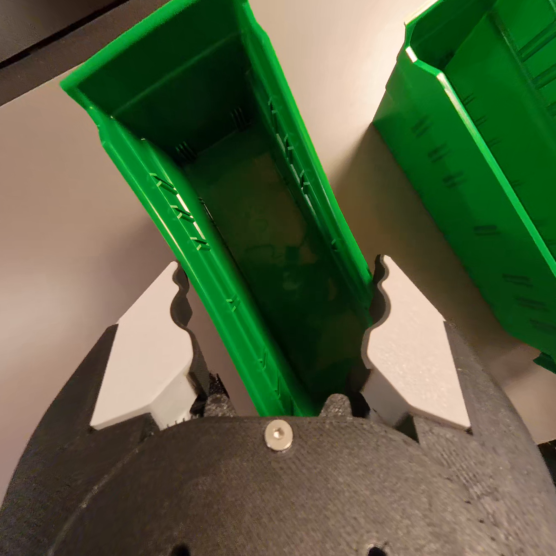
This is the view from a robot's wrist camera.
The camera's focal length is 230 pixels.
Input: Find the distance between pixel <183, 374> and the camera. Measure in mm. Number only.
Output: 67
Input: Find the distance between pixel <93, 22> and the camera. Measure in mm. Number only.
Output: 232
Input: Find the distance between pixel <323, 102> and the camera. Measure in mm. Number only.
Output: 232
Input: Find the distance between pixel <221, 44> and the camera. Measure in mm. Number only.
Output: 137
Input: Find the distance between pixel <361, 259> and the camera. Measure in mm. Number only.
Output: 133
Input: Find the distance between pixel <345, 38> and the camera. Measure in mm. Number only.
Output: 224
